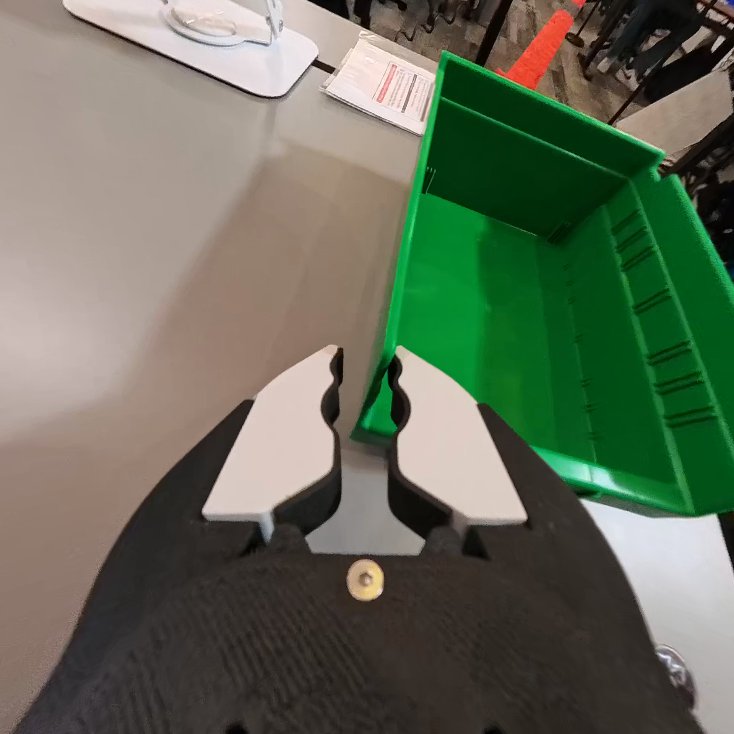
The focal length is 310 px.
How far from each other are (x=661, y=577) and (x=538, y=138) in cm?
35.2

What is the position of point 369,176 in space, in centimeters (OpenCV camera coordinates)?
(0.2, -19.7, 31.8)

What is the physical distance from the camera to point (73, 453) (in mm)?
156

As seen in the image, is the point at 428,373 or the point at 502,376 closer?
the point at 428,373

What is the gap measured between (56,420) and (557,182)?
421 mm

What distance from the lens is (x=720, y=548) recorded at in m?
0.232

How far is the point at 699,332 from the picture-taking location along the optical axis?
0.638 feet

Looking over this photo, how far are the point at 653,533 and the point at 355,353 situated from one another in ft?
0.830

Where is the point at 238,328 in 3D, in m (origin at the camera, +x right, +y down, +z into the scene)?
(-0.087, -0.026, 0.209)

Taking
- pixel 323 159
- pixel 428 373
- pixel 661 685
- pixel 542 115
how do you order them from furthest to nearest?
pixel 323 159 → pixel 542 115 → pixel 428 373 → pixel 661 685

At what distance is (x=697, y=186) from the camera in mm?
2047

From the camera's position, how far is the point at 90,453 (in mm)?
159

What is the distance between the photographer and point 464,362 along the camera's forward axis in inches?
9.66

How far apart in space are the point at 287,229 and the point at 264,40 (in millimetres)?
289

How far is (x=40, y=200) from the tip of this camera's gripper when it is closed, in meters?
0.257

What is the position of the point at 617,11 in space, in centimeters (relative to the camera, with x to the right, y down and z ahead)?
(229.6, -325.9, 282.2)

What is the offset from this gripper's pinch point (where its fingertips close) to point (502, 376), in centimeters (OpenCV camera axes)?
(11.0, 1.5, 10.3)

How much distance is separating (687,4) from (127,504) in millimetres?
4803

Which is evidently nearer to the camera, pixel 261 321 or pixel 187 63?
pixel 261 321

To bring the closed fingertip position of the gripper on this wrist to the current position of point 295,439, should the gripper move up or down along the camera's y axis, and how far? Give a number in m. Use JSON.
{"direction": "down", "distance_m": 0.026}

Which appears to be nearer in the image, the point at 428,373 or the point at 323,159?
the point at 428,373

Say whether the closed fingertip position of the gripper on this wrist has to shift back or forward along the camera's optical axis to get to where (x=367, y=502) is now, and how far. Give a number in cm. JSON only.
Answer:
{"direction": "forward", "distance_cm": 3.7}

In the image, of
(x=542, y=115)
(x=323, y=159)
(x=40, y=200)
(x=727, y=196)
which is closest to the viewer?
(x=40, y=200)

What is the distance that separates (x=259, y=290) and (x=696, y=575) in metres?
0.373

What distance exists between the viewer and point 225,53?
13.31 inches

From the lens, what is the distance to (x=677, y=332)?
0.204m

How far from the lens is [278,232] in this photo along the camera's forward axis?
254mm
